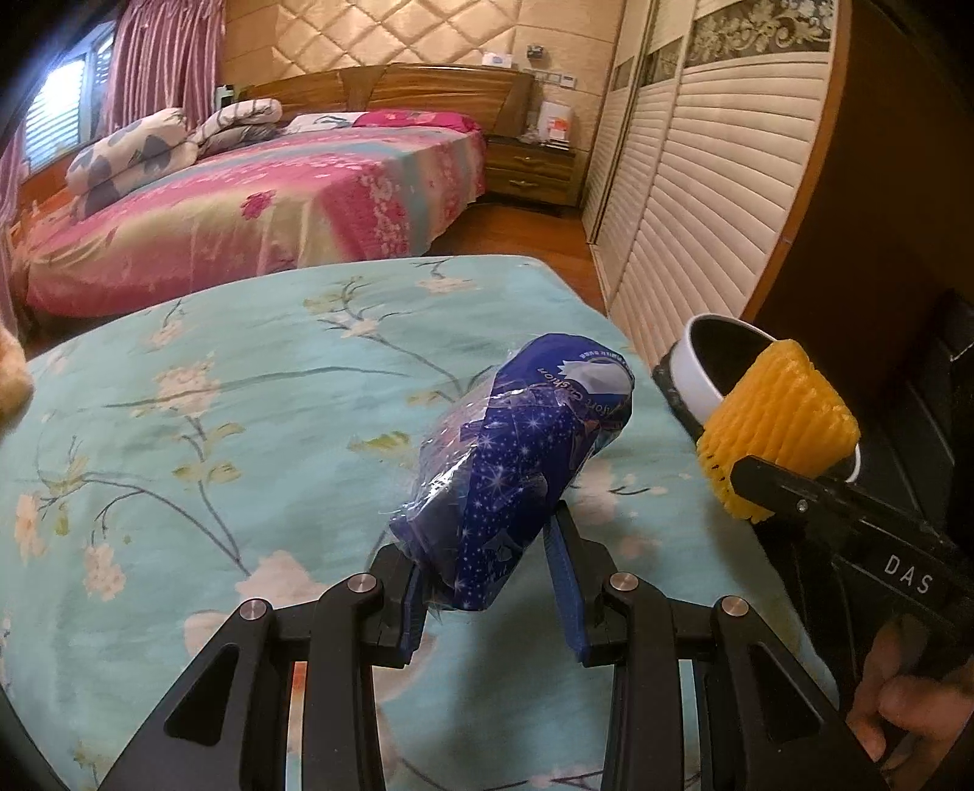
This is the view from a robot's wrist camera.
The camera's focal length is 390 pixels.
In this photo, with respect to the teal floral cloth at <221, 446>, does the dark blue wrapper appear left or right?
Answer:
Right
To get the dark blue wrapper over to the teal floral cloth at <221, 446>, would it have to move closer to the camera or farther from the camera?
Answer:
Farther
Is the dark blue wrapper more than 6 cm wide from edge to edge?
Answer:
No
